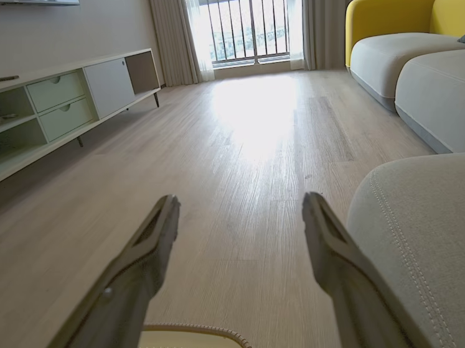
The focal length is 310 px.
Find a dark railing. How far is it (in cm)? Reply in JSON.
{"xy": [245, 11], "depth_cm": 351.7}
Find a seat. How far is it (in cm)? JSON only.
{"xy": [383, 53], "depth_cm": 175.3}
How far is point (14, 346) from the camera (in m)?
0.689
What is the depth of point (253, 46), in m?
3.640
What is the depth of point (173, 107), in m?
2.622
